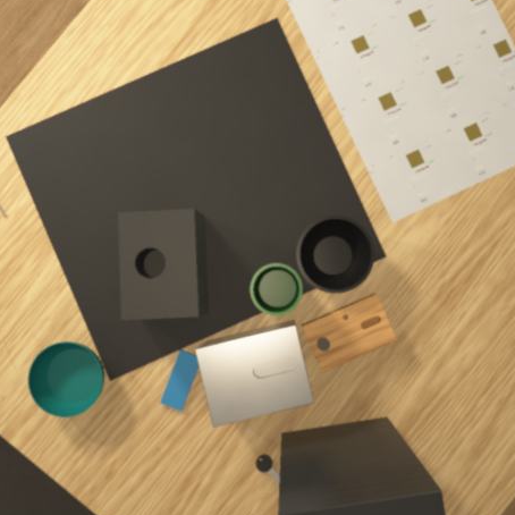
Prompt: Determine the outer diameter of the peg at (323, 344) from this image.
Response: about 0.5 in

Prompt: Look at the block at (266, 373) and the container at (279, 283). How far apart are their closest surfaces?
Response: about 0.5 in

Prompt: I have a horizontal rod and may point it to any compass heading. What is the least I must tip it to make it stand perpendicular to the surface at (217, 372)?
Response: about 90 deg

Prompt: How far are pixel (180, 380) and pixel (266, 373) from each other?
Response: about 4.6 in

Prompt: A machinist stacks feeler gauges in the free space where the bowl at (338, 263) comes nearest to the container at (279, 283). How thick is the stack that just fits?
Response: about 0.2 in

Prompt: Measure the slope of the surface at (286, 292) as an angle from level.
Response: about 1 deg

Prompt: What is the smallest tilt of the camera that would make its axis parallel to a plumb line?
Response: about 4 deg

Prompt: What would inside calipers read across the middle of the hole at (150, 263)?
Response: about 1.2 in

